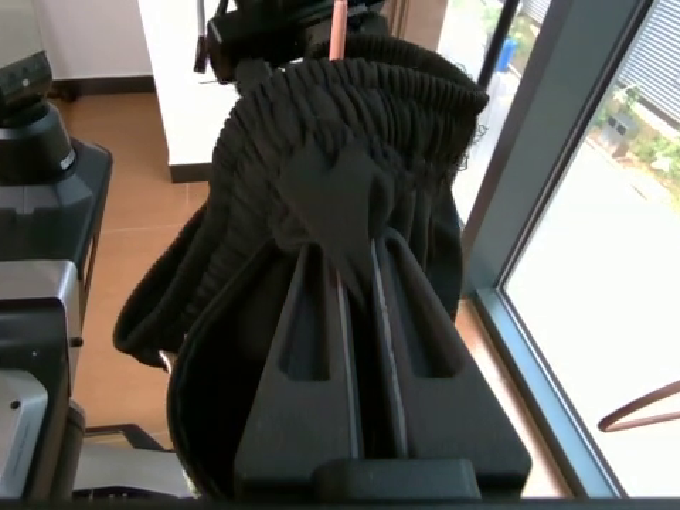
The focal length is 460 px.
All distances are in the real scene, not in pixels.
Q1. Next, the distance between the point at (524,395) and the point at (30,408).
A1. 132.1 centimeters.

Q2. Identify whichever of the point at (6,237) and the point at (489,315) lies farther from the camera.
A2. The point at (489,315).

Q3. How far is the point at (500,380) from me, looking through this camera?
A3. 142.7 centimeters.

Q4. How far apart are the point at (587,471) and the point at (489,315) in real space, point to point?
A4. 50.8 centimeters.

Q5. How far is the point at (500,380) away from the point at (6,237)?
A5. 135.9 centimeters.

